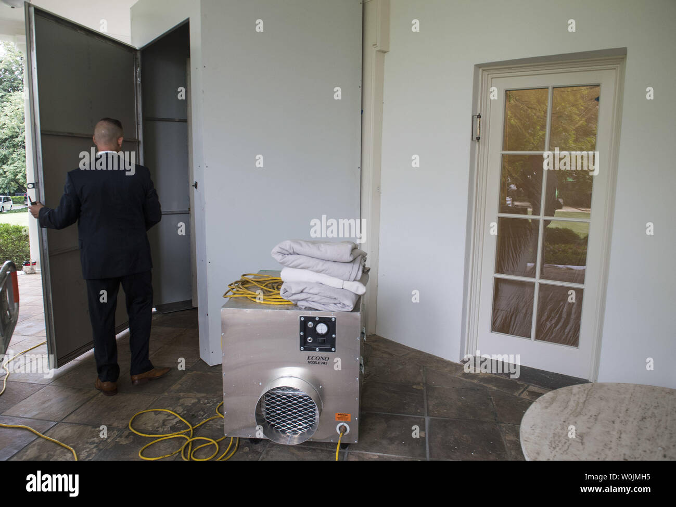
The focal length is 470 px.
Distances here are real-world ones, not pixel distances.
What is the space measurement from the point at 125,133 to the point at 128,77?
1.53ft

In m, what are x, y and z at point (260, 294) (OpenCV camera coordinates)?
(-0.39, 0.21, 2.36)

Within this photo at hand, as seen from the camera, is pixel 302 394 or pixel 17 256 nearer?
pixel 302 394

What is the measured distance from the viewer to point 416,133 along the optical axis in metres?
3.66

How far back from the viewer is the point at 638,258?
278cm

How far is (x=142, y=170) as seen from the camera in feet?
9.80

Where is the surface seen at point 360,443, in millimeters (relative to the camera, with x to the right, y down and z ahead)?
(119, 992, 2457)

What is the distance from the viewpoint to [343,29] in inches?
144

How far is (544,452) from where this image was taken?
1.17 metres

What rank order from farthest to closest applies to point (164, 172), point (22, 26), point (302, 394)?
point (22, 26) > point (164, 172) > point (302, 394)

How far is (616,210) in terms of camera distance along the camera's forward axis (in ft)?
9.29

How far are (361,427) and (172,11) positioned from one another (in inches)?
125

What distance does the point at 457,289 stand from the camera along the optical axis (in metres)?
3.53

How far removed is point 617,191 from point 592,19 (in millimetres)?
1033

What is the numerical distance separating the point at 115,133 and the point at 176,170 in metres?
1.80

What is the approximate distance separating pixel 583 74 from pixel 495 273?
4.72 ft

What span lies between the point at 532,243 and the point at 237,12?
2594mm

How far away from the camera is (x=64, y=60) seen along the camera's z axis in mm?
3220

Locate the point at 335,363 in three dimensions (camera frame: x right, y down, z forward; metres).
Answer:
(-0.01, 0.51, 2.19)

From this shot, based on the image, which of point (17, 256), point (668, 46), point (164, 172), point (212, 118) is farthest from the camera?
point (17, 256)

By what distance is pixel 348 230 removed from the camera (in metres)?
3.88

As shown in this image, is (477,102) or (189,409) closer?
(189,409)

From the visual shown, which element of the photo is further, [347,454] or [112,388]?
[112,388]
